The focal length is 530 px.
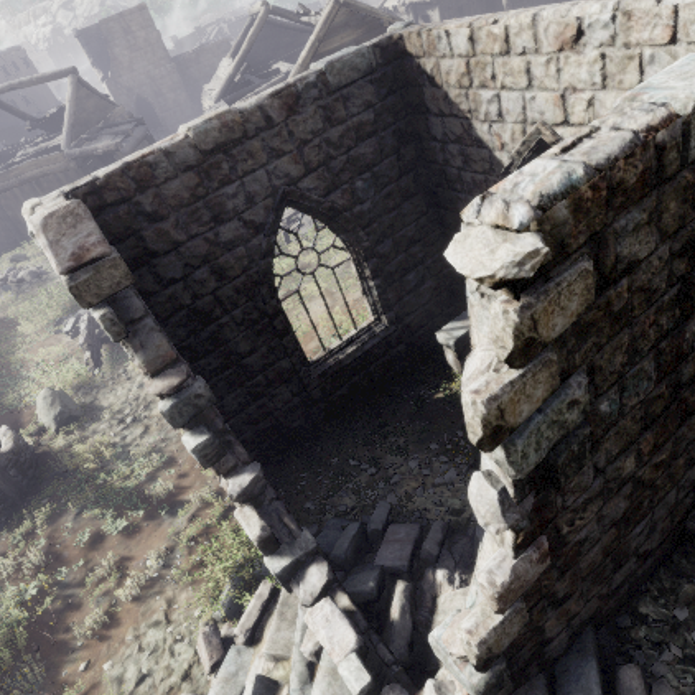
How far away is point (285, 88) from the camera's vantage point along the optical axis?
722 centimetres

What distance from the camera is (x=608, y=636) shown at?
538 centimetres

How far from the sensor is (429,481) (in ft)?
26.0

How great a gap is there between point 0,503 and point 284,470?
211 inches

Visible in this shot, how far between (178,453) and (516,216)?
932 centimetres

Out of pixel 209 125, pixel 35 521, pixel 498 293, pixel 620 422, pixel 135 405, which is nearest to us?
pixel 498 293

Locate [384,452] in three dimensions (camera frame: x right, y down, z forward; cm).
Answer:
(62, 172, 877)

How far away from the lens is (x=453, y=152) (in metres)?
8.15

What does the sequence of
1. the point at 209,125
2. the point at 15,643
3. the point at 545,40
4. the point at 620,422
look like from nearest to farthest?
the point at 620,422 → the point at 545,40 → the point at 209,125 → the point at 15,643

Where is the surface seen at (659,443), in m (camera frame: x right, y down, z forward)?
(2.67, 0.82, 4.47)

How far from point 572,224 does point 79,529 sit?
9.42 metres

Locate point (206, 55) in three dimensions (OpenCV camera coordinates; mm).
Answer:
(-12710, -26555, 47527)

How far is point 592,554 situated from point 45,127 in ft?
119

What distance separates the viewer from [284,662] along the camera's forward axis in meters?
5.85

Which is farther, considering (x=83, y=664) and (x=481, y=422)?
(x=83, y=664)

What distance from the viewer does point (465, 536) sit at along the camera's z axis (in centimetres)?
677

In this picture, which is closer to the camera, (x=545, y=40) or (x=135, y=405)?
(x=545, y=40)

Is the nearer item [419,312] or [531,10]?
[531,10]

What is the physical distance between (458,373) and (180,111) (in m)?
47.0

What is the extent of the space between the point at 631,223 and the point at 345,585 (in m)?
4.78

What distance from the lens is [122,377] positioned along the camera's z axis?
13.3m

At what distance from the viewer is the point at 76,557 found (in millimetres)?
8696

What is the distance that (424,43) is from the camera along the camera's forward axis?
7.35 m
